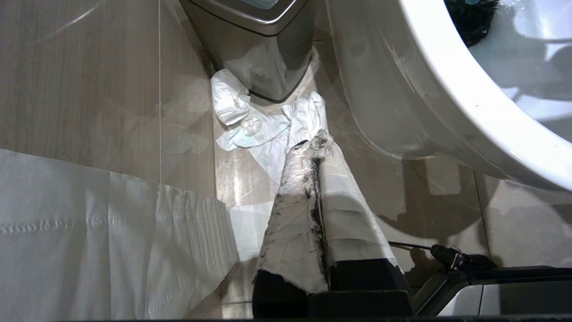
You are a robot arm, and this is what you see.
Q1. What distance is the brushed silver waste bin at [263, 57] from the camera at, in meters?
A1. 0.501 meters

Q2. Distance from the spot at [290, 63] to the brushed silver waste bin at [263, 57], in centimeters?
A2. 8.0 centimeters

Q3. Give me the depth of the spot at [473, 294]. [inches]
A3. 16.1 inches

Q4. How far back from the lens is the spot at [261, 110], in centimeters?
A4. 72.0 centimeters

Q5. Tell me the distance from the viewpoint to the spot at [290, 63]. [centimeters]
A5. 56.5 centimeters

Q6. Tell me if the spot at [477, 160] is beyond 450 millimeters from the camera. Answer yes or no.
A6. No

